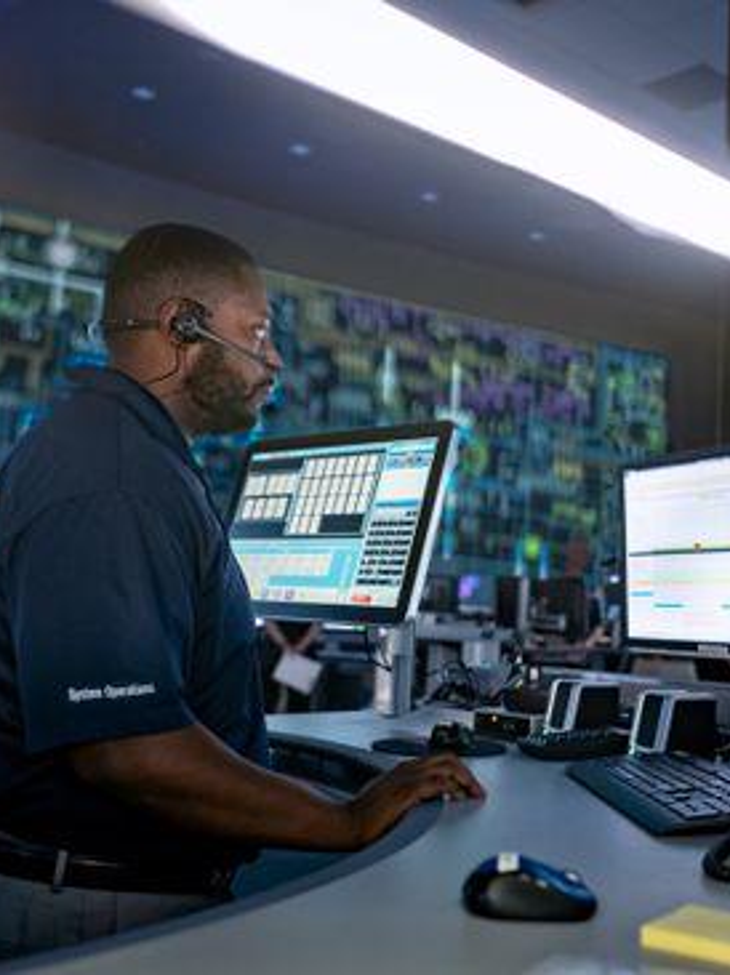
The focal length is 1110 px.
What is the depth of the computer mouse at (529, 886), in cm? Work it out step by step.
Endpoints: (460, 891), (597, 897)
Actual size ≈ 8.9 cm
Apparent size = sqrt((597 - 460)^2 + (897 - 891)^2) = 137 px
Depth = focal length * actual size / apparent size = 1110 * 8.9 / 137 = 72.1 cm
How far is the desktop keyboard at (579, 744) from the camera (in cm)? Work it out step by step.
Endpoints: (517, 748), (627, 744)
Actual size ≈ 15.0 cm
Apparent size = sqrt((627 - 517)^2 + (748 - 744)^2) = 110 px
Depth = focal length * actual size / apparent size = 1110 * 15.0 / 110 = 151.4 cm
